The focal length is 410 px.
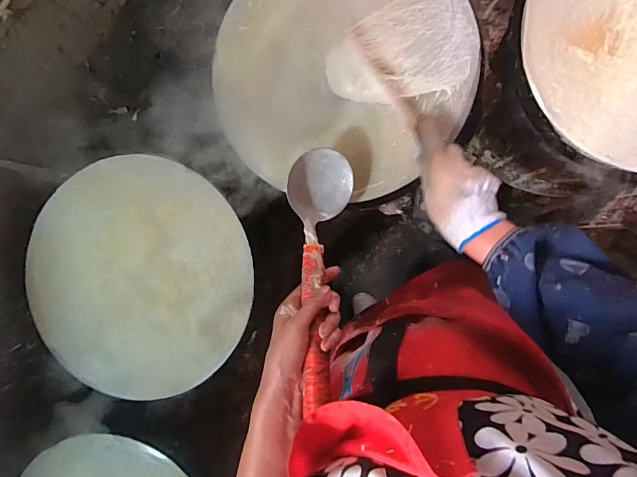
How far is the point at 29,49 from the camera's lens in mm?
652

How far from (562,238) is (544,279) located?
5.2 cm

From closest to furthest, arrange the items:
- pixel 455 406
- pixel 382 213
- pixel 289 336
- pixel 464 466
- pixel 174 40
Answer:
pixel 464 466 → pixel 455 406 → pixel 289 336 → pixel 174 40 → pixel 382 213

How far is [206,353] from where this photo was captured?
24.95 inches

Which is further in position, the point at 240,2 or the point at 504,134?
the point at 504,134

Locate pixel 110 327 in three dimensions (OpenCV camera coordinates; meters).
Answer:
(-0.323, 0.138, 0.643)

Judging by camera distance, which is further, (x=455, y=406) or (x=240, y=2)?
(x=240, y=2)

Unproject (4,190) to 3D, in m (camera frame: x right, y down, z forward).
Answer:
(-0.568, -0.087, 0.751)

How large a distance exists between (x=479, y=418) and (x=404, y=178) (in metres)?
0.36

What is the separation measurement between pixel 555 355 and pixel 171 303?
51.6 cm

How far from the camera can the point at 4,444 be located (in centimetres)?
80.1

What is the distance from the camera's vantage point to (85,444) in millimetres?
663

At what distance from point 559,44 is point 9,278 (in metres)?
0.99

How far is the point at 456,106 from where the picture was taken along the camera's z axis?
0.58 m

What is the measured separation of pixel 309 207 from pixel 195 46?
0.62 meters

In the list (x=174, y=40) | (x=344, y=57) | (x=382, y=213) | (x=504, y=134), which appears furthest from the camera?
(x=382, y=213)

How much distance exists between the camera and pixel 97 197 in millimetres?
672

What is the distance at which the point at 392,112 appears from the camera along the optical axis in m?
0.58

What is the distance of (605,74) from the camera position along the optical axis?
0.53 m

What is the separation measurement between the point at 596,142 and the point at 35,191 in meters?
0.96

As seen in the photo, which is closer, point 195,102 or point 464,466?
point 464,466

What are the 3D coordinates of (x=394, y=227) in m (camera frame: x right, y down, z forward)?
(0.258, -0.037, 1.414)

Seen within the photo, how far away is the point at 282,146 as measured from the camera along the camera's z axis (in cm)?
61.2
